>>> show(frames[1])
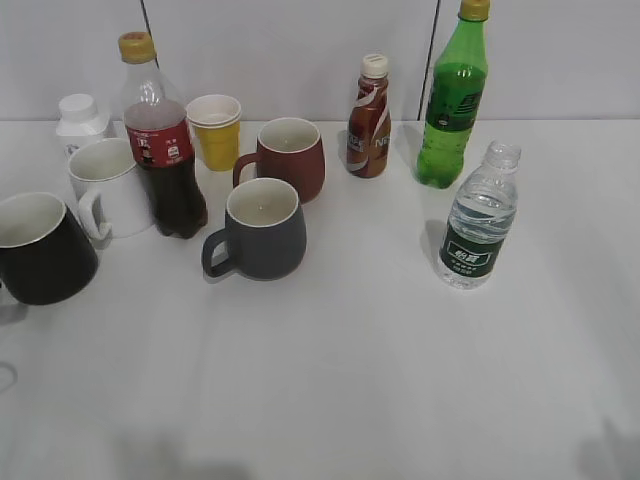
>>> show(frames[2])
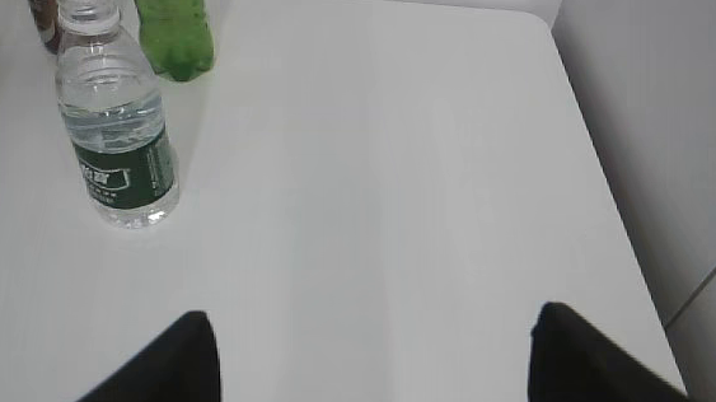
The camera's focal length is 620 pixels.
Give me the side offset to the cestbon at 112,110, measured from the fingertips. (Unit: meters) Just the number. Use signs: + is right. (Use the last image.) -0.148
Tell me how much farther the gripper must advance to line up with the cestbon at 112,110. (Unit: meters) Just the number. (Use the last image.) 0.259
